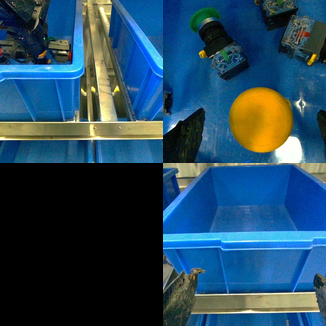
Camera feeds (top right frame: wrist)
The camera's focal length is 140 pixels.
<question>Is the separation between the yellow button at (x=260, y=124) and the tool tip below 1 cm? (yes/no)</question>
<answer>no</answer>
<question>find the forward offset of the red button at (x=308, y=36) from the fingertips along the gripper's axis
Report lengths in cm. Reply in plain English.</question>
<answer>6.1 cm.</answer>
<question>The green-capped switch at (x=216, y=44): still ahead of the fingertips after they advance 3 cm in the direction they face? (yes/no)</question>
<answer>yes</answer>
<question>Lateral offset direction of the red button at (x=308, y=36) relative to the TCP: left or right? Reply in plain English.</question>
<answer>My answer: right.</answer>
<question>Is the green-capped switch at (x=216, y=44) located at the right of the gripper, in this picture? (yes/no)</question>
<answer>no</answer>
